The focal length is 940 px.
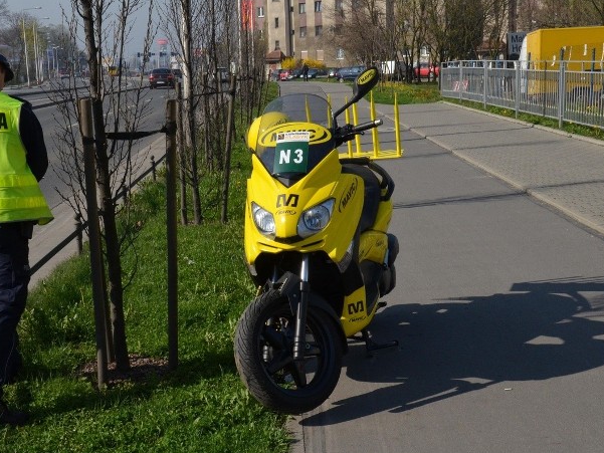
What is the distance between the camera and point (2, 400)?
477cm

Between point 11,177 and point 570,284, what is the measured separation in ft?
14.6

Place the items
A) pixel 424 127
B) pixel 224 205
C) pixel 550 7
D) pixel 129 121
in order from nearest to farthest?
pixel 129 121 → pixel 224 205 → pixel 424 127 → pixel 550 7

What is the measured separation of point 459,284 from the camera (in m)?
7.41

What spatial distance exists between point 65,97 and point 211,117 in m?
9.70

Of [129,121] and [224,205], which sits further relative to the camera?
[224,205]

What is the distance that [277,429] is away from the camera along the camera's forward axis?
4.55 m

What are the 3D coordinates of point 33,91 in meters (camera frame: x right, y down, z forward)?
(-19.20, -9.65, 66.87)

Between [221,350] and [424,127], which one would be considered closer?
[221,350]

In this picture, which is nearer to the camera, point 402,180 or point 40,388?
point 40,388

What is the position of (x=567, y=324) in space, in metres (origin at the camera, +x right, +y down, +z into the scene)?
(1.73, 0.65, 6.23)

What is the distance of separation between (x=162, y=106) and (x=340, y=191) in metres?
32.9

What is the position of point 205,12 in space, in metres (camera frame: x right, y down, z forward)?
(-1.55, -3.44, 15.15)

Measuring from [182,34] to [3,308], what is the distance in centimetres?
888

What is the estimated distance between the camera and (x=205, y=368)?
542cm

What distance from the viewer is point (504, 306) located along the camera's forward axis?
6740mm

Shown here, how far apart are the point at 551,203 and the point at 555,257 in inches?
113

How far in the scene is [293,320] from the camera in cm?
473

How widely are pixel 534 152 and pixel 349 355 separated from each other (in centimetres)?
1176

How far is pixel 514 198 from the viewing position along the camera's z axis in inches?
466

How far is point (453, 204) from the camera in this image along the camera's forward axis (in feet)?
38.4

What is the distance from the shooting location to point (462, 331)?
243 inches

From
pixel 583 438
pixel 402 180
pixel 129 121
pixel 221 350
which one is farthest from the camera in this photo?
pixel 402 180
